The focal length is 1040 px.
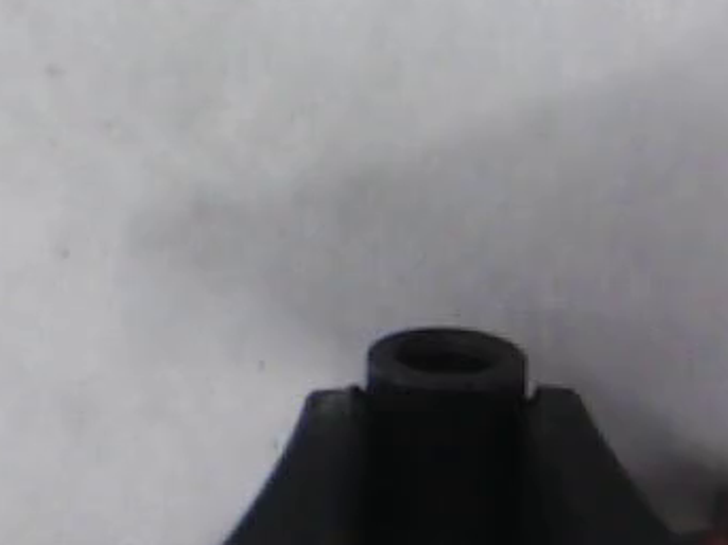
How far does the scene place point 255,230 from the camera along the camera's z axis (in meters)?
0.134

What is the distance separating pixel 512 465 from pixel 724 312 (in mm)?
45

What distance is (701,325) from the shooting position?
0.135 m

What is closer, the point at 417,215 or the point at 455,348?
the point at 455,348

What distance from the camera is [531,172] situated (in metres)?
0.129

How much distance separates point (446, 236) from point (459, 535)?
0.132ft

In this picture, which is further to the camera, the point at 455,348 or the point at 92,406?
the point at 92,406

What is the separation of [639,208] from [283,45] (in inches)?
1.94

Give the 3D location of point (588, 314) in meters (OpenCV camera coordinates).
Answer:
(0.029, 0.006, 0.136)

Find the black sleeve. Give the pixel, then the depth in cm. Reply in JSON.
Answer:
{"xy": [444, 520], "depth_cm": 10.6}

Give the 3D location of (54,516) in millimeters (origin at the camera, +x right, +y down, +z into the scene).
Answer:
(-42, 33, 151)

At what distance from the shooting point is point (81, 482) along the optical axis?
14.9cm

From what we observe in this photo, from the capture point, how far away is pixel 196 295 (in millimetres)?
138

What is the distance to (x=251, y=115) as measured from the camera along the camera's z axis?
12.8cm

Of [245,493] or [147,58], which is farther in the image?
[245,493]

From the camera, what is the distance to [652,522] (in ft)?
0.266

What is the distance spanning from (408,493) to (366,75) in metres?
0.050

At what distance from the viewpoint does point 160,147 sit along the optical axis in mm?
130
